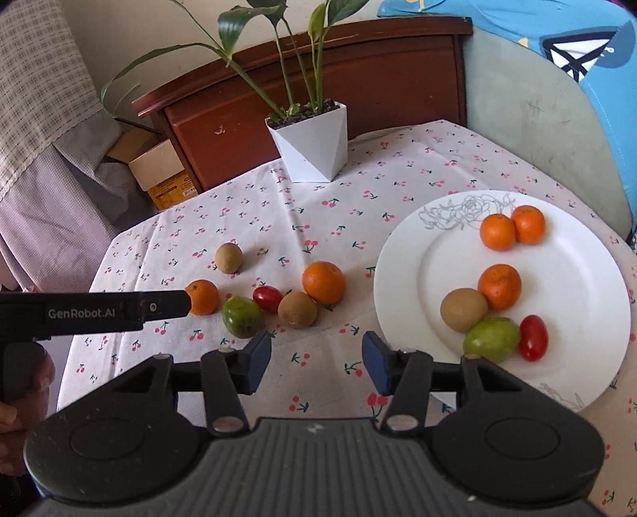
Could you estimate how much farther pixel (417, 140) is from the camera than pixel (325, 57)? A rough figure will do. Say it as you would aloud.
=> Five centimetres
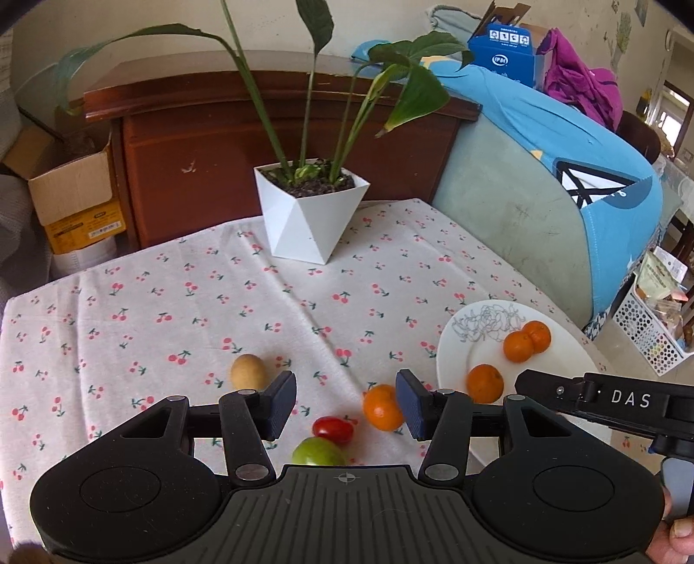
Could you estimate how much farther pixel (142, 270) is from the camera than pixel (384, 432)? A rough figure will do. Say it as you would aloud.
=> Six centimetres
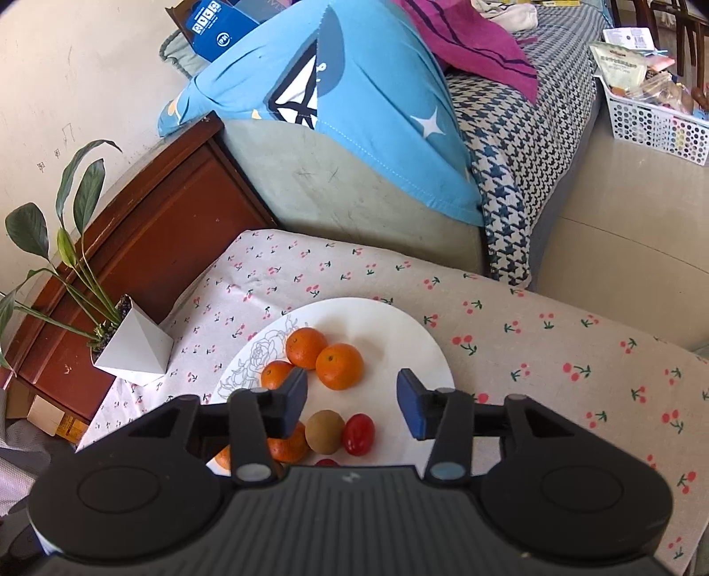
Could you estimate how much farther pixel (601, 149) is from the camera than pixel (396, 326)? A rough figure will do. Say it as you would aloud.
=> Forty-seven centimetres
